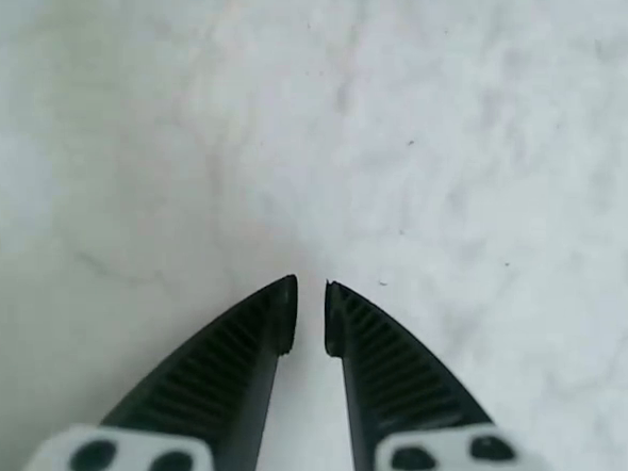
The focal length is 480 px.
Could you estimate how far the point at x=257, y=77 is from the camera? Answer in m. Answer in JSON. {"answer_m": 0.160}
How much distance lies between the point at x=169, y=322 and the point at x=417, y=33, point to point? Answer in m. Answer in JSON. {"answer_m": 0.126}
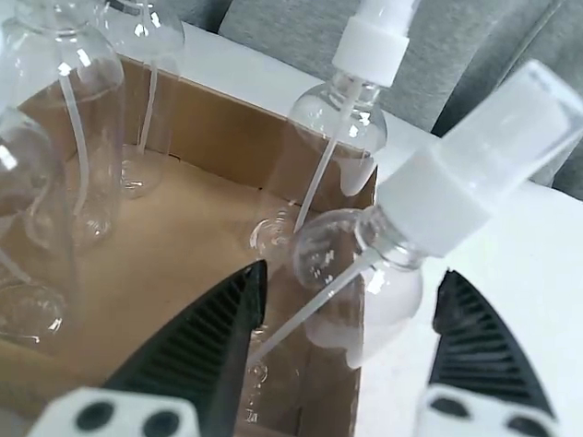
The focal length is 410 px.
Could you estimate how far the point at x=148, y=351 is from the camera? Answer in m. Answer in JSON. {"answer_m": 0.091}
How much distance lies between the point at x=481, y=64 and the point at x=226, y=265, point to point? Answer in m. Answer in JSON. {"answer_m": 0.272}
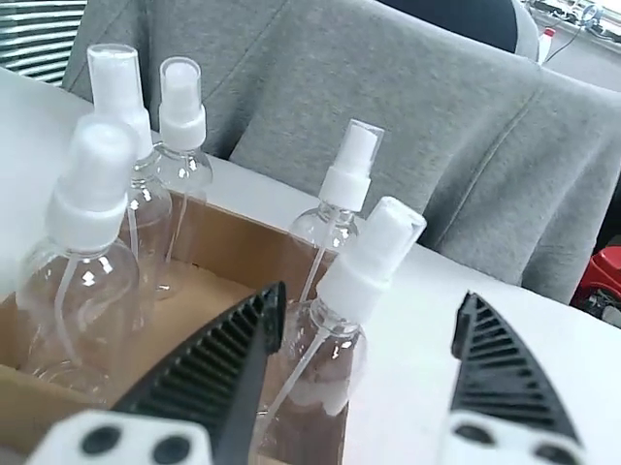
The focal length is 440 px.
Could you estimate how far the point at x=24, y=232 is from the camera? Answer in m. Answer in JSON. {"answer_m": 0.306}
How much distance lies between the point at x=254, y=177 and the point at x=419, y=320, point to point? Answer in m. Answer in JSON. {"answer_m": 0.221}
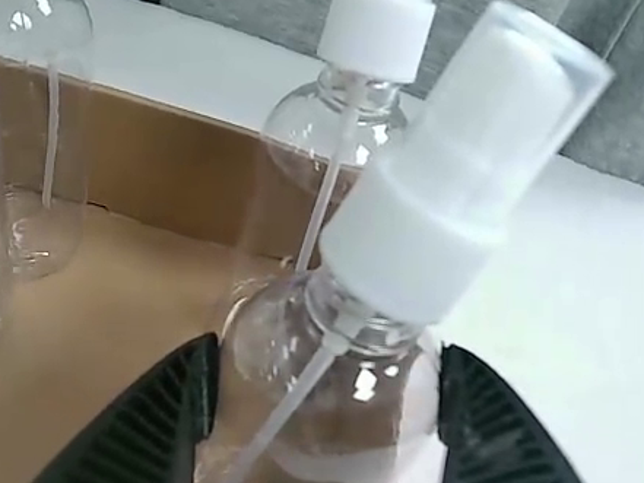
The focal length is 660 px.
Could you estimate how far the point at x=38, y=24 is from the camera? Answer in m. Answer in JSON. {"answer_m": 0.177}
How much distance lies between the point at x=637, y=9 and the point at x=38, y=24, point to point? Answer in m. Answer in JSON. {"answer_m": 0.287}
